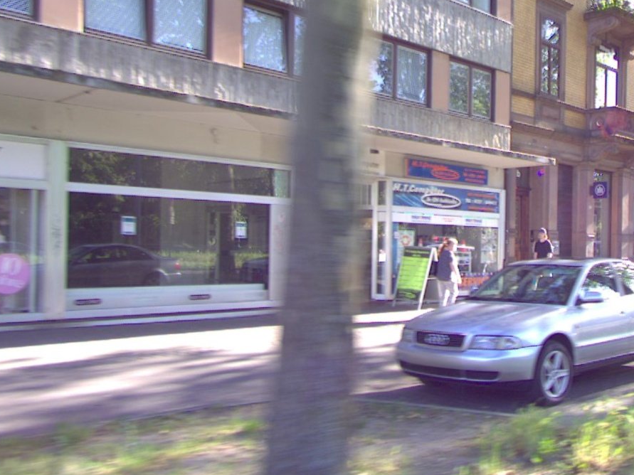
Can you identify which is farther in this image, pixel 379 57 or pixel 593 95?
pixel 593 95

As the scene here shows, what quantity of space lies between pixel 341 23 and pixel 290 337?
30.1 feet

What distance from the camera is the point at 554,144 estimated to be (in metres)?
20.5

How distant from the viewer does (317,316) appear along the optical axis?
1357cm

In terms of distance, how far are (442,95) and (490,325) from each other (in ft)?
37.9

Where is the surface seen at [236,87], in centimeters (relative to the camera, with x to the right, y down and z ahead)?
(-148, -273, 1369)

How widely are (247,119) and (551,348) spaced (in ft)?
26.3

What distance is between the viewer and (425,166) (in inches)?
663

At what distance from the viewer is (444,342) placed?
675 centimetres

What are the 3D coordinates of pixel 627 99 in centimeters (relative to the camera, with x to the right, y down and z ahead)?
(1062, -458, 2305)

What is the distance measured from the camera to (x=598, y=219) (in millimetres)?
23859

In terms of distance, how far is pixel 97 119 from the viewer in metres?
12.3

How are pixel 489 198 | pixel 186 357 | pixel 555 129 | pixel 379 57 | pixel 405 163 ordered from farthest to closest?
pixel 555 129 > pixel 489 198 > pixel 405 163 > pixel 186 357 > pixel 379 57

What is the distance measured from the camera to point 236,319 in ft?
42.9

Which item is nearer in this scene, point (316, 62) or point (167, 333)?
point (316, 62)

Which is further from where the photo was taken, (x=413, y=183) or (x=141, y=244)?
(x=141, y=244)

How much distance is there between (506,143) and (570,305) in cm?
1240

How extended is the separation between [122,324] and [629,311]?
26.8ft

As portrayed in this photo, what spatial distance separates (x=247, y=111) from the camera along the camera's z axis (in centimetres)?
1229

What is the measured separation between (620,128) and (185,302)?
48.5ft

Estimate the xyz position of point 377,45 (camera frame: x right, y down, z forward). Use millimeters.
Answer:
(207, -622, 2375)

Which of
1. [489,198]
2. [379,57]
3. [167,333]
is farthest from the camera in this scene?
[489,198]

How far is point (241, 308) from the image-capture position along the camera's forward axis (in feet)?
45.9
